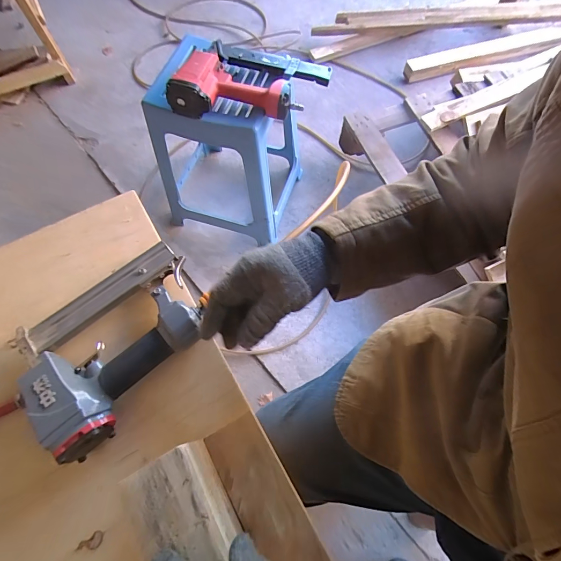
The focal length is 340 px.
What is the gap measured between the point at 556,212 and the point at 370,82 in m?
1.349

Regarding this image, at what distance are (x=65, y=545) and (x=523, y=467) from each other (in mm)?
429

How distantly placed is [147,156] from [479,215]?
3.803 feet

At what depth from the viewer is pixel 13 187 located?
112.7cm

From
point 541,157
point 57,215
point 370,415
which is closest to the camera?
point 541,157

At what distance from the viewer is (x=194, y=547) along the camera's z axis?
0.860 ft

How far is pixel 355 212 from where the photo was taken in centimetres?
34.2

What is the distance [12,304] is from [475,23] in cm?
180.6

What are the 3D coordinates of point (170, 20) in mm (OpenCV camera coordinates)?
(-440, -1037, 1351)

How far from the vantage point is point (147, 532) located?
0.268m

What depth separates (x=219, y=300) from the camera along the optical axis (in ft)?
1.082

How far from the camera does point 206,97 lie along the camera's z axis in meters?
0.709

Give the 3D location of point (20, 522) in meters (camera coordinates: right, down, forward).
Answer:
(-0.274, 0.255, 0.357)

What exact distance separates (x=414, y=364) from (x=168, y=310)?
0.303 m

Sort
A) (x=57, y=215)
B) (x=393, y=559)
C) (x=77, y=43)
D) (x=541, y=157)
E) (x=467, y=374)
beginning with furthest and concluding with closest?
(x=77, y=43), (x=57, y=215), (x=393, y=559), (x=467, y=374), (x=541, y=157)

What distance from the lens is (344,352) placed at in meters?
1.010

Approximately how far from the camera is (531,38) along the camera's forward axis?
1.333m

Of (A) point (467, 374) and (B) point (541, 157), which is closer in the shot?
(B) point (541, 157)

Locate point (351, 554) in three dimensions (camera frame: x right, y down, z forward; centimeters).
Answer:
(17.1, 66.5, 82.2)

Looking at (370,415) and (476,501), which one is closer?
(476,501)

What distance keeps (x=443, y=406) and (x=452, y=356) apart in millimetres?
57

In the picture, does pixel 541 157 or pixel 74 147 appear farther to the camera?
pixel 74 147

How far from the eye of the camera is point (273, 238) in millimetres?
1100
